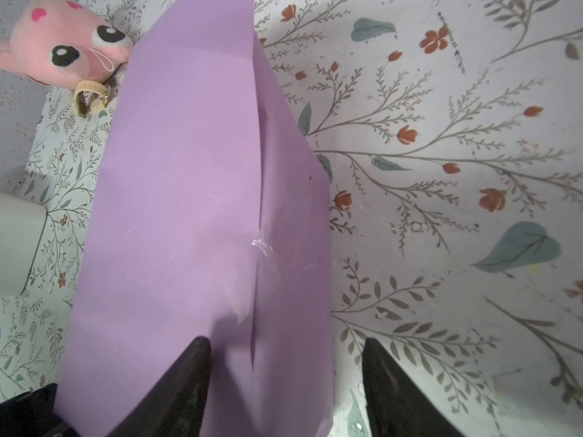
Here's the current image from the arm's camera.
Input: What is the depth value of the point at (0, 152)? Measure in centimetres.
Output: 44 cm
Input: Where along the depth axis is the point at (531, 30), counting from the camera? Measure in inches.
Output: 5 in
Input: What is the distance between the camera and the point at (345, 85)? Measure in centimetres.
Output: 18 cm
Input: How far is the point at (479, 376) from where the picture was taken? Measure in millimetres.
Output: 120 mm
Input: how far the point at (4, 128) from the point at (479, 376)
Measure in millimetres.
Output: 737 mm
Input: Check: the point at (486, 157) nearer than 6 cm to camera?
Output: no
